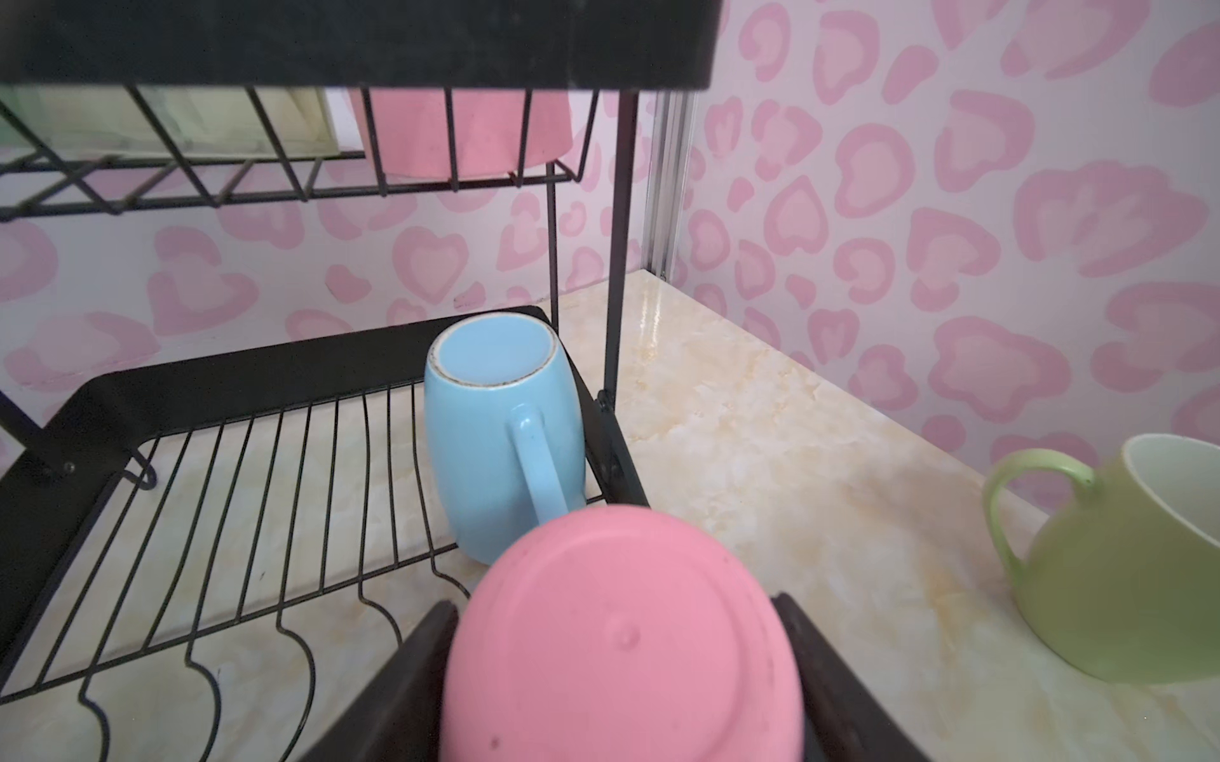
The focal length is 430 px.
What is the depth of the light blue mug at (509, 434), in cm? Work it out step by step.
Actual size ≈ 7.0 cm
Endpoints: (429, 450), (581, 420)
Size in pixels = sqrt((581 - 429)^2 + (450 - 420)^2) = 155 px
Distance = focal length * actual size / size in pixels = 430 * 7.0 / 155 = 19.4 cm
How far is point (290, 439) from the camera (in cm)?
29.4
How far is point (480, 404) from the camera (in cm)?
18.0
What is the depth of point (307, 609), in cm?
21.3
